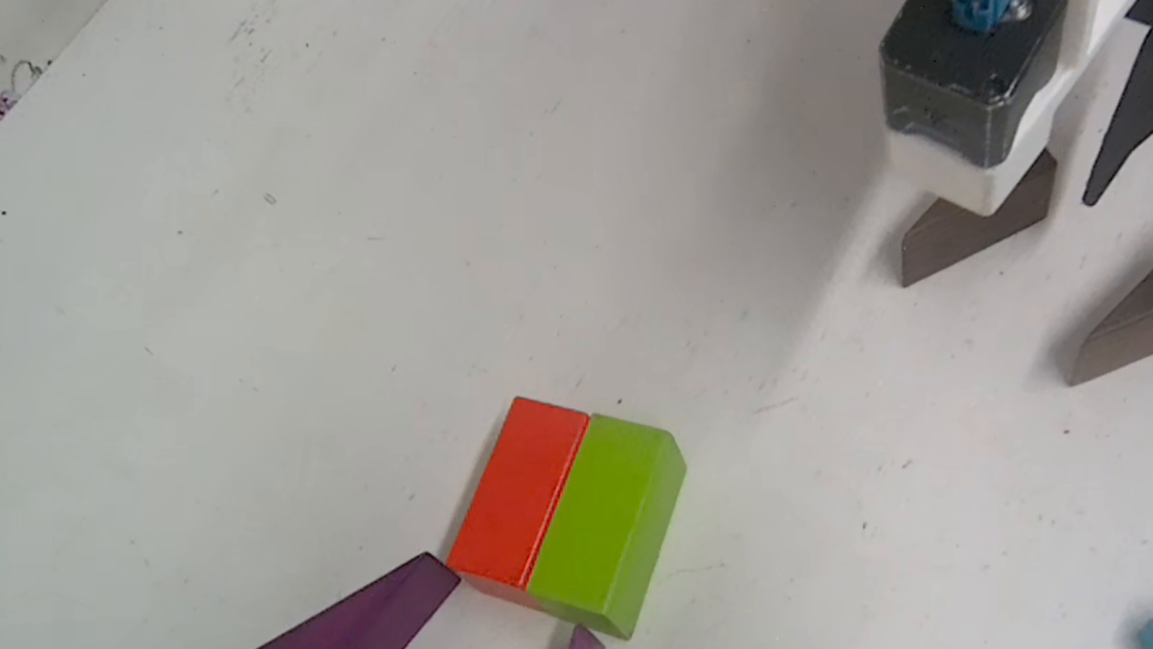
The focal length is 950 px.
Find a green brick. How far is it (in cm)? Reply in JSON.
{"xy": [610, 521], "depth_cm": 30.0}
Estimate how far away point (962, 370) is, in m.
0.331
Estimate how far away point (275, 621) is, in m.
0.340
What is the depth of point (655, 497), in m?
0.307
